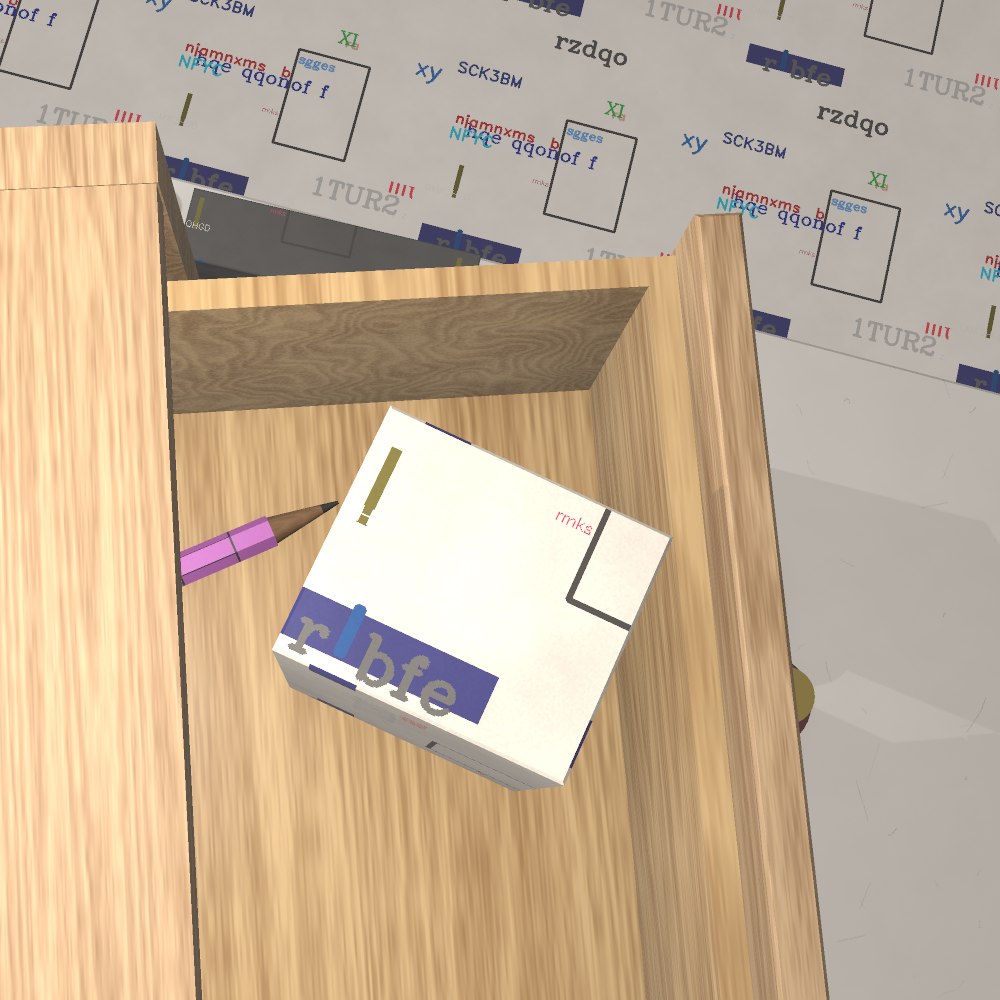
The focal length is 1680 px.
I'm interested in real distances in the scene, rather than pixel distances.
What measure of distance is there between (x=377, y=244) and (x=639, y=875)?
1.924 ft

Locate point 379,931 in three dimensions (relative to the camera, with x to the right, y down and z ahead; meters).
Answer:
(-0.037, 0.132, 0.513)

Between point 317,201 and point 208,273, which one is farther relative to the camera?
point 317,201

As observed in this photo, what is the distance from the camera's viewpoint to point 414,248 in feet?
3.355

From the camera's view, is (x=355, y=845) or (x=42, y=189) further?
(x=355, y=845)

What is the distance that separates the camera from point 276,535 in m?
0.523

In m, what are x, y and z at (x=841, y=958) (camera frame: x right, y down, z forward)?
(0.205, 0.276, 1.009)

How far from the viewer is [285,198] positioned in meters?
1.969

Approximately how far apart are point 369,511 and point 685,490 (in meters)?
0.083

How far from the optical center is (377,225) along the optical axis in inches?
77.68

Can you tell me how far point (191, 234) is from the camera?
101.2cm

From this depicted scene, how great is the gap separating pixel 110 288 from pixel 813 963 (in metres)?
0.224

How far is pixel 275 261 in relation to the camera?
1014 millimetres

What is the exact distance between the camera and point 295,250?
101.6 cm

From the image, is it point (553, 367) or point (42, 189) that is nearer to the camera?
point (42, 189)

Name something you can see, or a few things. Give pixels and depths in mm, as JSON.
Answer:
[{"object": "box", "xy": [469, 605], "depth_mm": 406}]

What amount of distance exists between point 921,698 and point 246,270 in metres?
0.491

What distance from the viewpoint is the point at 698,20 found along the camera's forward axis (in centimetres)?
205.7
